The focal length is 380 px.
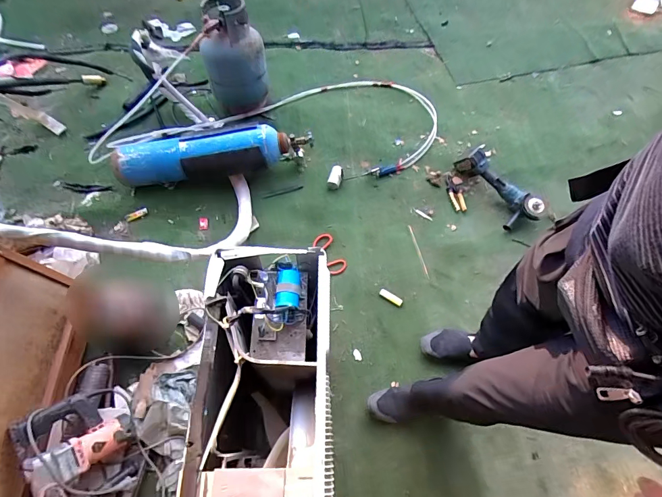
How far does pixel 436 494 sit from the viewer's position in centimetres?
112.9

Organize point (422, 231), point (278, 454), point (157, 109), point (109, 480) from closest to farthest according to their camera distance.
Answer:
point (278, 454) < point (109, 480) < point (422, 231) < point (157, 109)

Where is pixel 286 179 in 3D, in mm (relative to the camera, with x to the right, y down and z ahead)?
(-182, -285, 1575)

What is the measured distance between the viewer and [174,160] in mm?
1437

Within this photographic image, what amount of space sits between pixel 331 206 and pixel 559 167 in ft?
3.243

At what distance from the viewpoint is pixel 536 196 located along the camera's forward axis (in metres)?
1.479

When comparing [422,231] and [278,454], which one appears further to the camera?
[422,231]

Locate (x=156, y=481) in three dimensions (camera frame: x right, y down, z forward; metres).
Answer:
(-0.508, 0.677, 1.114)

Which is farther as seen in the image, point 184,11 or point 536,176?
point 184,11

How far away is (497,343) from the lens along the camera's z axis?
3.623 ft

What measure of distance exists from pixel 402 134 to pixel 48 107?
1.619 metres

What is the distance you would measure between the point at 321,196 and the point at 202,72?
0.874 meters

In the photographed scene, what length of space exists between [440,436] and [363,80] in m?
1.562

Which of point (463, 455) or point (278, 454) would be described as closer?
point (278, 454)

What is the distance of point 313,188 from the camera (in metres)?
1.571

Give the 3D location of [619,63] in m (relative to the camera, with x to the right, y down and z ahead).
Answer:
(1.439, -0.923, 1.912)

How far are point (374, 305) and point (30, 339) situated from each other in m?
1.015

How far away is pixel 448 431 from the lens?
3.865 ft

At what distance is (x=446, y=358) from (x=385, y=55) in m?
1.502

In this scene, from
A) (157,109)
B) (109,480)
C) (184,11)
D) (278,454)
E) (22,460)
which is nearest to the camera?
(278,454)

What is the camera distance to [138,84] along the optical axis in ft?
5.998

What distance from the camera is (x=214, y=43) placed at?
1445mm

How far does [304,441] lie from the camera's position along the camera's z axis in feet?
2.501
